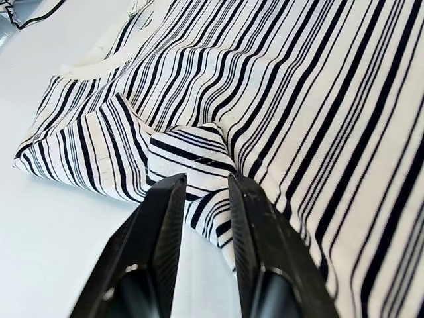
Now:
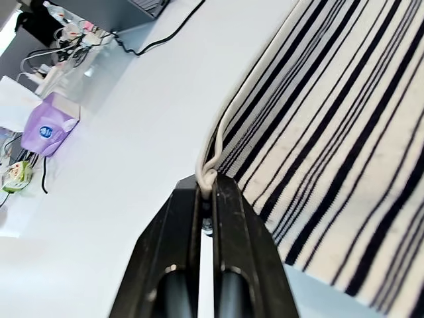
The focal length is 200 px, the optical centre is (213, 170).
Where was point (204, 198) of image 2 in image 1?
on the gripper
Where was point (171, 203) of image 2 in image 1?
on the gripper
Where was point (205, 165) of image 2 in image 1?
moved
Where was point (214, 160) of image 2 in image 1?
moved
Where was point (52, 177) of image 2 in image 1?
out of view
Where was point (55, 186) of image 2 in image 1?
out of view
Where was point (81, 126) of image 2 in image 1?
out of view
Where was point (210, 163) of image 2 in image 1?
moved
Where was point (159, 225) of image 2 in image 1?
on the gripper
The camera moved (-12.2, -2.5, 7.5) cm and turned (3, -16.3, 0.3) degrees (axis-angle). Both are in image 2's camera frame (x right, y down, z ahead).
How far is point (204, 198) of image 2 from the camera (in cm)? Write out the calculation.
Same point in image 1: it moves with the camera, so can't triangulate
Estimated depth ≈ 8.0 cm
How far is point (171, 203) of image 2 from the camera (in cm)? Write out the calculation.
Same point in image 1: it moves with the camera, so can't triangulate
Estimated depth ≈ 7.1 cm
